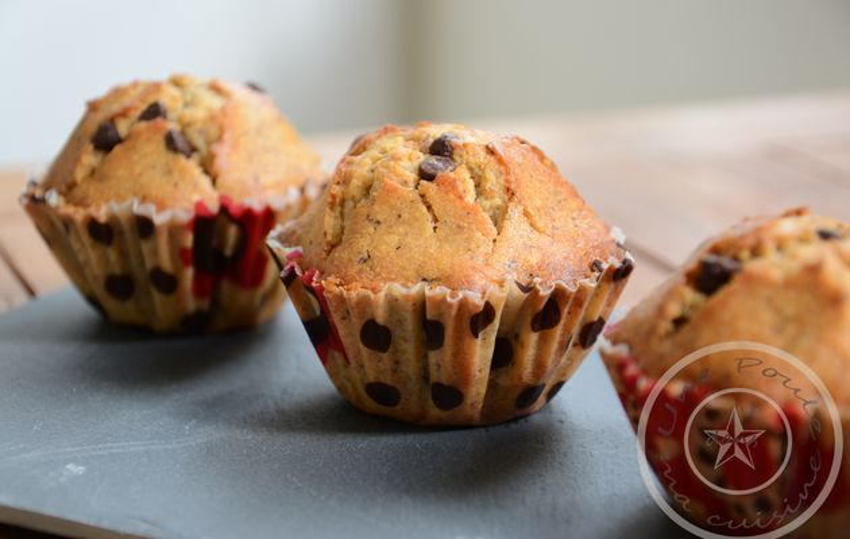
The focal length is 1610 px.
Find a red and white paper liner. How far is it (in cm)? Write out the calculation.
Location: (449, 341)
Edge pixels: (309, 336), (592, 344)
Size in pixels = sqrt((592 - 309)^2 + (344 - 336)^2) = 283 px
Physical size ≈ 5.8 cm
Distance from the camera = focal length * physical size / size in pixels = 1610 * 5.8 / 283 = 33.0 cm
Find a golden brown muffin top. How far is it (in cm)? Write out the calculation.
Location: (448, 214)
Edge pixels: (284, 228), (607, 228)
Size in pixels = 607 - 284 = 323 px
Physical size ≈ 6.5 cm
Distance from the camera = focal length * physical size / size in pixels = 1610 * 6.5 / 323 = 32.4 cm
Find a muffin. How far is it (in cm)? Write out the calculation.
Location: (449, 274)
Edge pixels: (271, 249), (614, 301)
Size in pixels = sqrt((614 - 271)^2 + (301 - 249)^2) = 347 px
Physical size ≈ 7.0 cm
Distance from the camera = focal length * physical size / size in pixels = 1610 * 7.0 / 347 = 32.5 cm
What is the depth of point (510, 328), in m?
0.323
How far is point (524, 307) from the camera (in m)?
0.320
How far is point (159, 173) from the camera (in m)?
0.369
